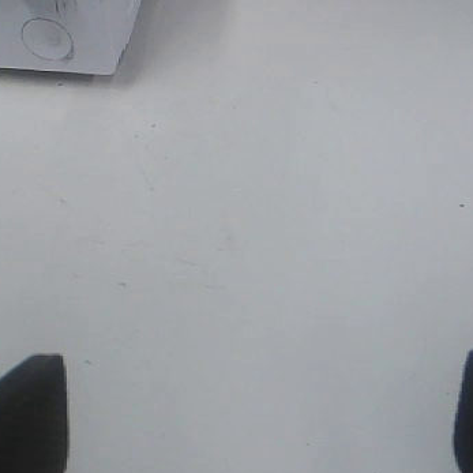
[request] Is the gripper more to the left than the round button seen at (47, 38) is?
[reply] no
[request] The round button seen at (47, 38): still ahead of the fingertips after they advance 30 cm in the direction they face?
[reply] yes
